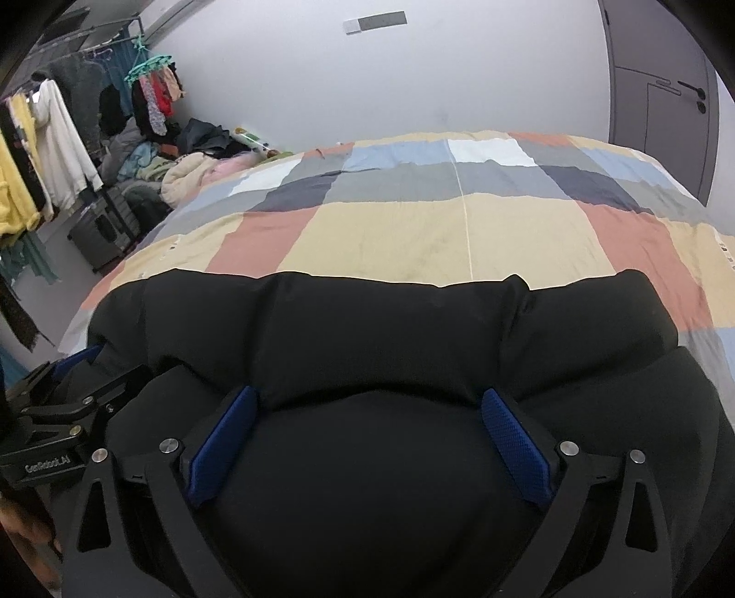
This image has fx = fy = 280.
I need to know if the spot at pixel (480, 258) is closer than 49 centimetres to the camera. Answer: yes
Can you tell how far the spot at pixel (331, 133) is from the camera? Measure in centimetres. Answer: 153.1 centimetres
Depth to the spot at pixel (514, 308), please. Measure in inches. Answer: 4.9 inches
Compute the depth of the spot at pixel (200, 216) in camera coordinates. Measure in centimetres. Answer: 64.7 centimetres
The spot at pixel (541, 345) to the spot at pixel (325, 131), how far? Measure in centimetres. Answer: 184.0 centimetres
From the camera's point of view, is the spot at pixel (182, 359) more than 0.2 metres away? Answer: no
